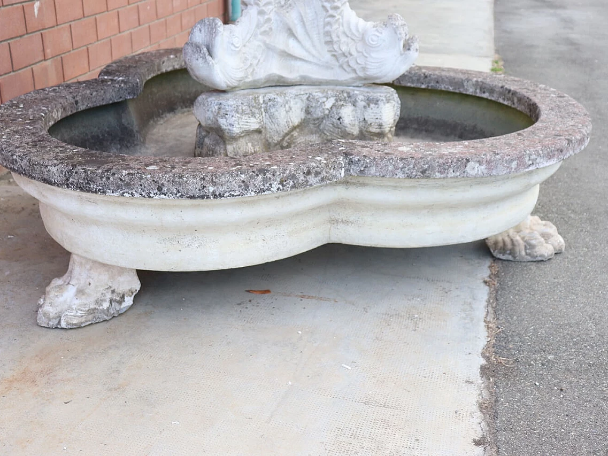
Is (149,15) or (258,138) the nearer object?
(258,138)

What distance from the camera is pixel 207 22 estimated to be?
2396 millimetres

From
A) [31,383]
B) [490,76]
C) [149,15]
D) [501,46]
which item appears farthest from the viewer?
[501,46]

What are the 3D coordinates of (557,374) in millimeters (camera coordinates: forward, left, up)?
(2119, -785, -454)

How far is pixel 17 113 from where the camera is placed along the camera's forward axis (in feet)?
7.97

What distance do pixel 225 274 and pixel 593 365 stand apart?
4.36 feet

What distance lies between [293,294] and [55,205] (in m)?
0.88

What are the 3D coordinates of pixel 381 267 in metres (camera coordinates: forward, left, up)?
(2.72, -0.31, -0.16)

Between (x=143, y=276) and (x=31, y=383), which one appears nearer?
(x=31, y=383)

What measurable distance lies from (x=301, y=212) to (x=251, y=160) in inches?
10.9

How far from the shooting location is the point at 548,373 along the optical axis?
2122 mm

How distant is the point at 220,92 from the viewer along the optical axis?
2553mm

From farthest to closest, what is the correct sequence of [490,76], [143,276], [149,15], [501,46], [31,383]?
[501,46] → [149,15] → [490,76] → [143,276] → [31,383]

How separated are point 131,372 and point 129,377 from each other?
2 centimetres

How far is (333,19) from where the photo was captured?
8.21 feet

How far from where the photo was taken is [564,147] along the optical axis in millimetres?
2281

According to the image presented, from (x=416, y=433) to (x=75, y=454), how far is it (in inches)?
34.9

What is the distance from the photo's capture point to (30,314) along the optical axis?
7.64ft

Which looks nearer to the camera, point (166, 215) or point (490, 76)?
point (166, 215)

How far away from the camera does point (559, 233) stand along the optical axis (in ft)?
10.3

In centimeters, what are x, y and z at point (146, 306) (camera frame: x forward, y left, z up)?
(239, 55, -27)

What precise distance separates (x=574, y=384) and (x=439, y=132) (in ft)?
5.29

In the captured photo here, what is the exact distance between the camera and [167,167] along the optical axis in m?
1.96
